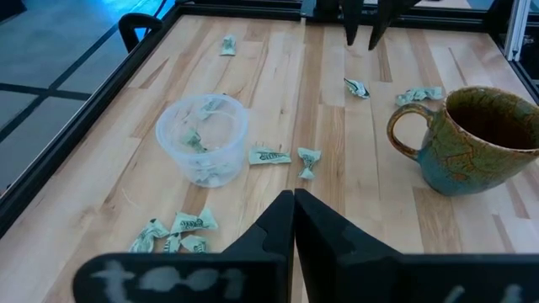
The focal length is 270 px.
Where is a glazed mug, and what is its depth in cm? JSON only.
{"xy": [480, 146], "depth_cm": 26.0}
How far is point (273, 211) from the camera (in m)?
0.08
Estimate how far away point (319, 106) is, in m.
0.45
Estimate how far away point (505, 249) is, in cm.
30.3
